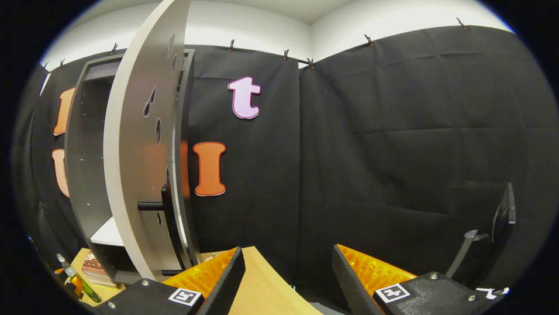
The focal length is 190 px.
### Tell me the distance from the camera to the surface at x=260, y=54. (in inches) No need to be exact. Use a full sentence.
Along the camera's viewing axis, the surface at x=260, y=54 is 44 inches out.

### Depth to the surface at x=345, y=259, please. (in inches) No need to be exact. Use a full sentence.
From the viewpoint of this photo, the surface at x=345, y=259 is 4 inches away.

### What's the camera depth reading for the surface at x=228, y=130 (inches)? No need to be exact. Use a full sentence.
The surface at x=228, y=130 has a depth from the camera of 40 inches.

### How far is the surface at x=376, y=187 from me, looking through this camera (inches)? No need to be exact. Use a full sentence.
The image puts the surface at x=376, y=187 at a depth of 30 inches.

